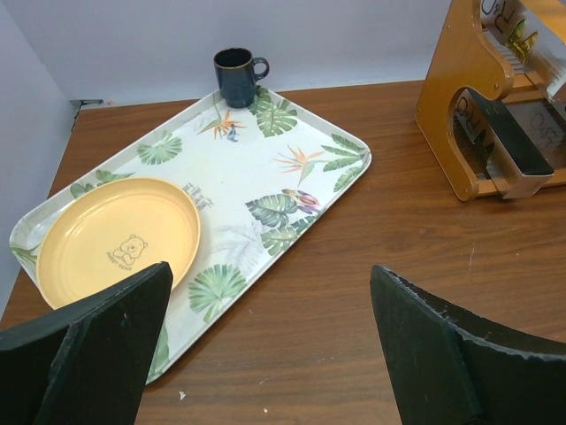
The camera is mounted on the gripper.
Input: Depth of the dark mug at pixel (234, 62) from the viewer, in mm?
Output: Approx. 570 mm
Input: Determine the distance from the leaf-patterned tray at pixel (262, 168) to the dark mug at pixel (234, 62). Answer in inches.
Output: Approx. 7.8 in
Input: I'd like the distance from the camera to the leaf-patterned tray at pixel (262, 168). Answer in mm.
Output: Approx. 514 mm
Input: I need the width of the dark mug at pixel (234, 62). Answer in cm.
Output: Approx. 7.7 cm
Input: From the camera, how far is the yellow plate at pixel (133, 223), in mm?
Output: Approx. 458 mm
